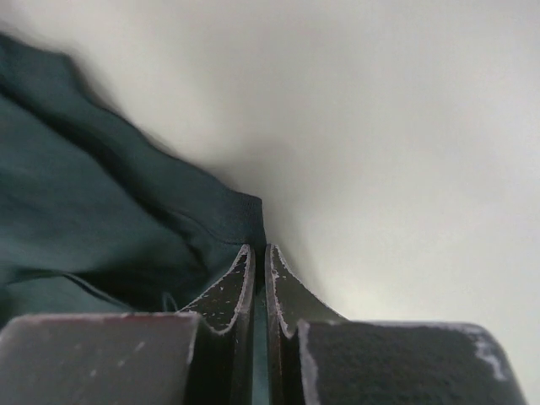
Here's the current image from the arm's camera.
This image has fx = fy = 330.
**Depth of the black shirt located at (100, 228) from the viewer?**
15 cm

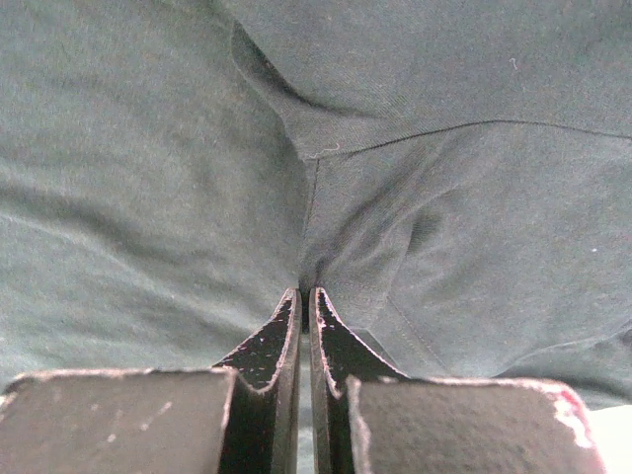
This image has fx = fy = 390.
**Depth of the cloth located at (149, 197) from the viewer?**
15 cm

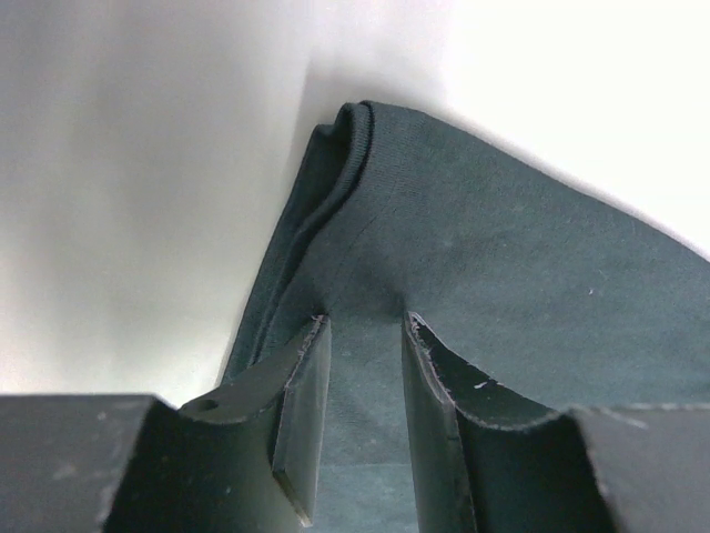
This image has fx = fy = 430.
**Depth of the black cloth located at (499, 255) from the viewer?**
15 cm

